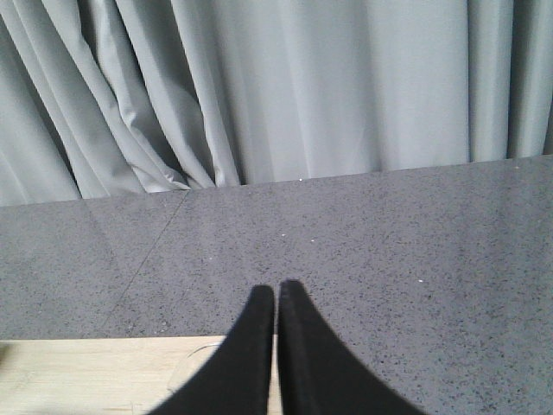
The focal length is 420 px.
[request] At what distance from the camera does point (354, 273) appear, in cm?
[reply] 45.3 cm
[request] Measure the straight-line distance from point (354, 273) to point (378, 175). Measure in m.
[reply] 0.221 m
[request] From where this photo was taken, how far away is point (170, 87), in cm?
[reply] 60.0 cm
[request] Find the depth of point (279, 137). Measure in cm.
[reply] 65.1 cm
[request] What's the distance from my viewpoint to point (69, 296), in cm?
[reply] 50.6 cm
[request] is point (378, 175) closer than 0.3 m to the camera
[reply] no
